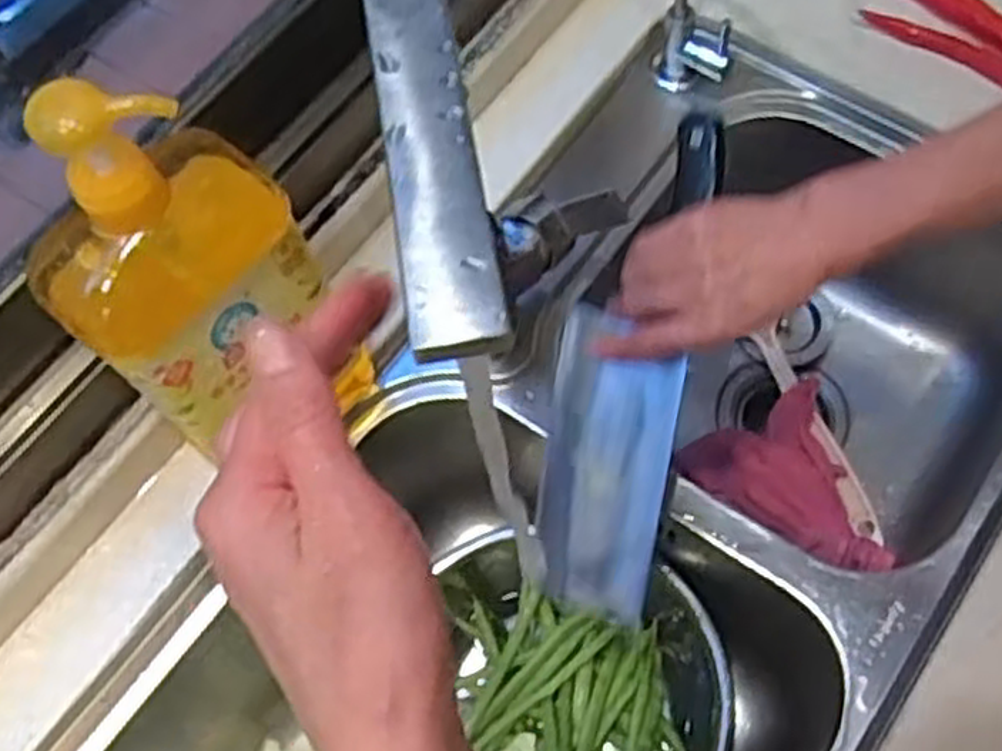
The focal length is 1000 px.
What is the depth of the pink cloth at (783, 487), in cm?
80.4
